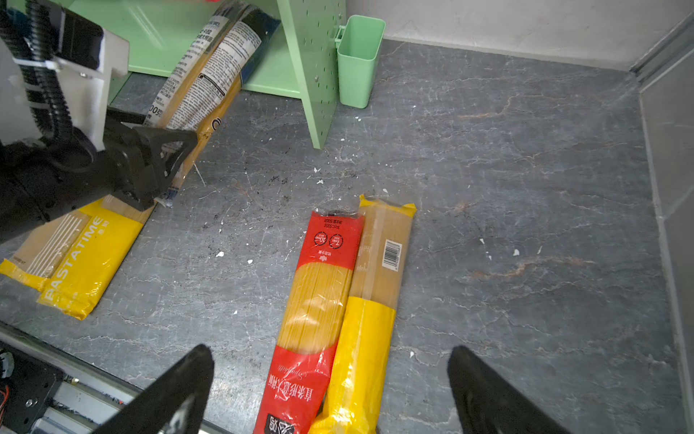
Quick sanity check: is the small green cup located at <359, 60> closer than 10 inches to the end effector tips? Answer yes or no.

No.

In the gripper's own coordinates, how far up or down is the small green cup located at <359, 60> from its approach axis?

Up 4.8 inches.

